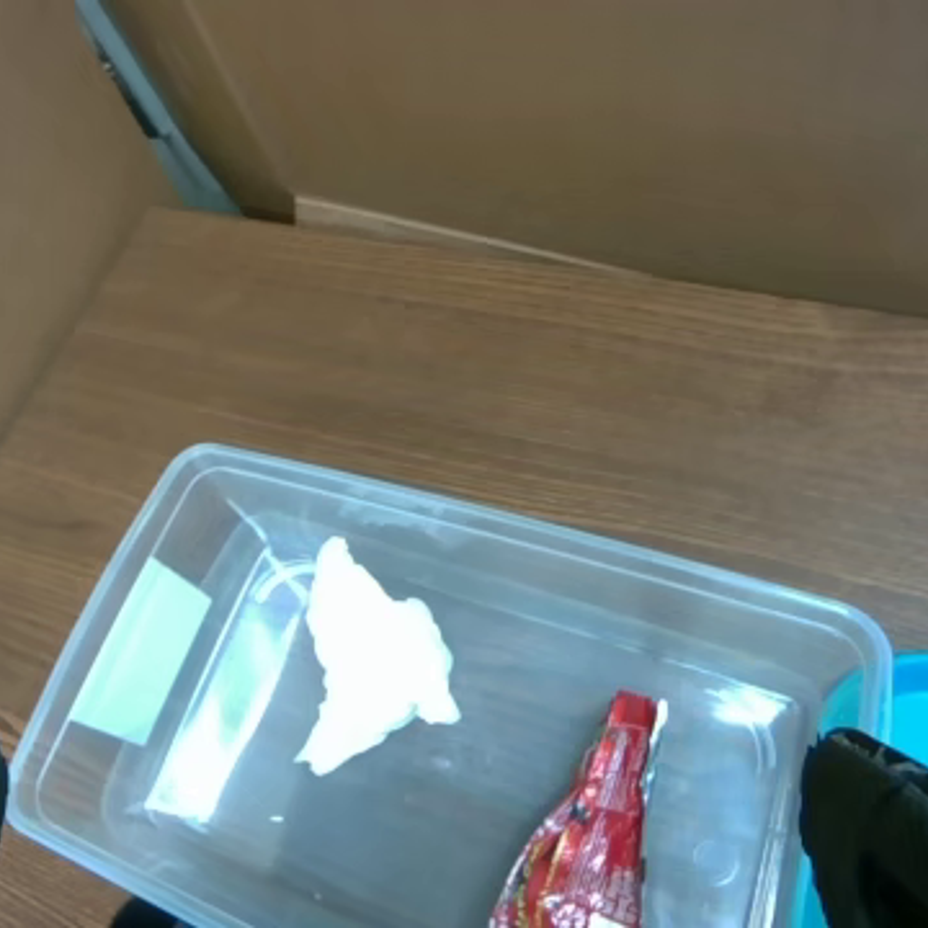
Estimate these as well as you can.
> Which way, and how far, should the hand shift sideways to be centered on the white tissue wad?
left 12mm
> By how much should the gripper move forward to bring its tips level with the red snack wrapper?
168mm
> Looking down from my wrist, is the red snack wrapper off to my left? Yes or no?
no
